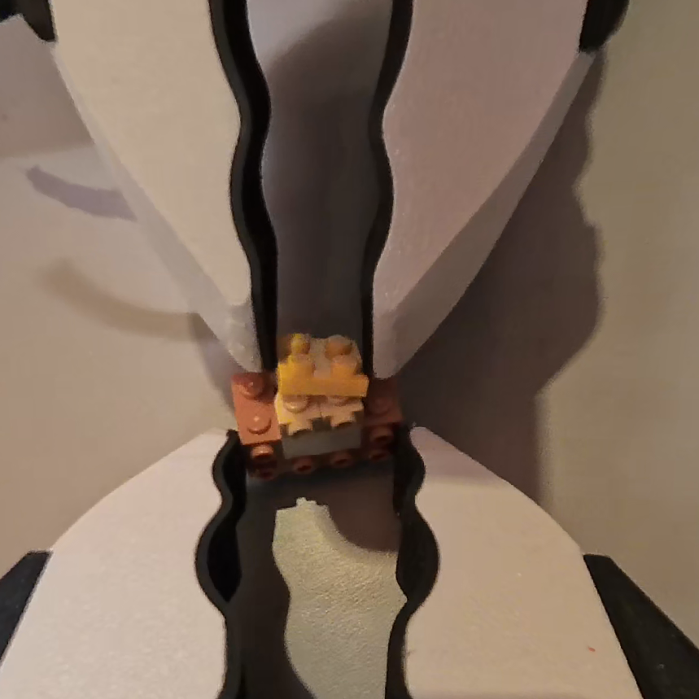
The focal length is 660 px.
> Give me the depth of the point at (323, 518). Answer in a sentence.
As far as I can tell, the point at (323, 518) is 5.6 inches from the camera.
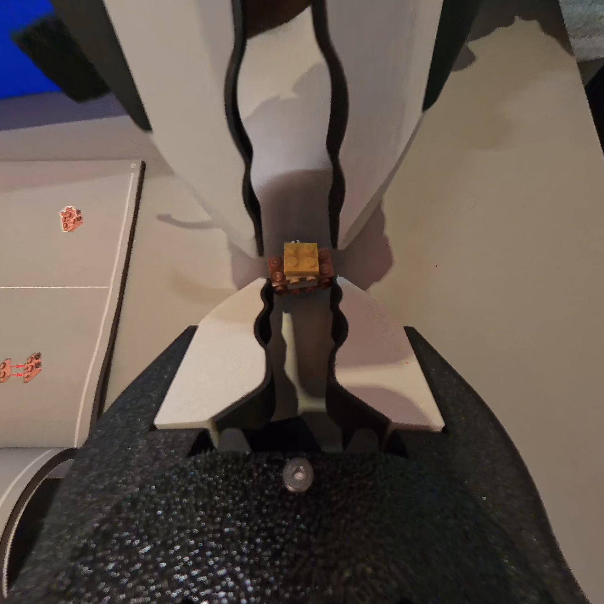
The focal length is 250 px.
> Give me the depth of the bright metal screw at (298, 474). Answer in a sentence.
As far as I can tell, the bright metal screw at (298, 474) is 2.0 inches from the camera.
